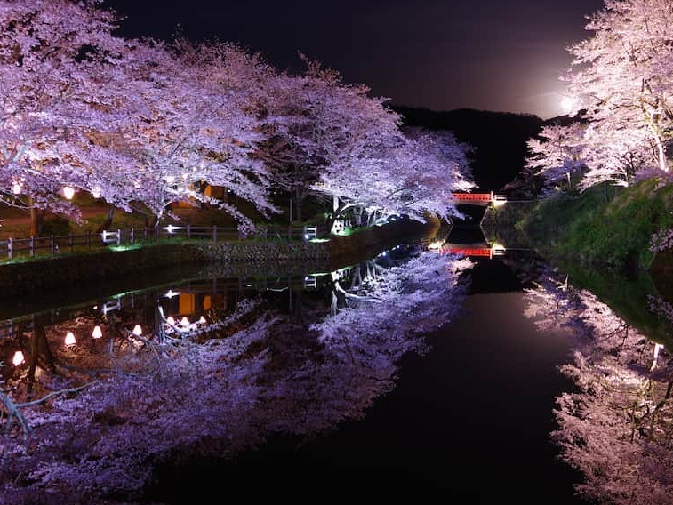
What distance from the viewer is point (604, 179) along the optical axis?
34.3m

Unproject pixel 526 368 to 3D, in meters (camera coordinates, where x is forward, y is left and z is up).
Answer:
(12.77, -3.61, -2.20)

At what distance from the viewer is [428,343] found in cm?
1494

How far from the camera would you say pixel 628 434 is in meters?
9.07

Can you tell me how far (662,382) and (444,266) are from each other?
2234 cm

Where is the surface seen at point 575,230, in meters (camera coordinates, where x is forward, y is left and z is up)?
(37.90, -13.53, 1.24)

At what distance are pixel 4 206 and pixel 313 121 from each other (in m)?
16.1

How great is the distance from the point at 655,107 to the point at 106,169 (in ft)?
73.4

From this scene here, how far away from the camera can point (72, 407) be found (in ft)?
32.5

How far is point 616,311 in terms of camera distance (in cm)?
1888

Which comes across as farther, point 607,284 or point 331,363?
point 607,284

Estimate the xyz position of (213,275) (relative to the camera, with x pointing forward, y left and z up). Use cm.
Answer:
(2810, 507, -93)

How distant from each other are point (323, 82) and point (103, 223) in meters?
14.8

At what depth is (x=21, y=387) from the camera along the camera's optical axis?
11.1m

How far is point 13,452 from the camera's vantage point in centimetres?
813

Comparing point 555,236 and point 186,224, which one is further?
point 555,236

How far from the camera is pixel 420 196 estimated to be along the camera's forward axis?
4332cm

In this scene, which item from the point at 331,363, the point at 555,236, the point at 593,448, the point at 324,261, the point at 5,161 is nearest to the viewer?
the point at 593,448

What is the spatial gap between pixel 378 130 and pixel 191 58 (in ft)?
36.6

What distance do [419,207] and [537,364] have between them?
31.6 metres

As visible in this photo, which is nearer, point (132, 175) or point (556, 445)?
point (556, 445)

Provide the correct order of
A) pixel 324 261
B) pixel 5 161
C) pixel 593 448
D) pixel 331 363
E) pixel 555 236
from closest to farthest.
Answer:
pixel 593 448 < pixel 331 363 < pixel 5 161 < pixel 324 261 < pixel 555 236

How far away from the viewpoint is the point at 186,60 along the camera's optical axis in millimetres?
36798
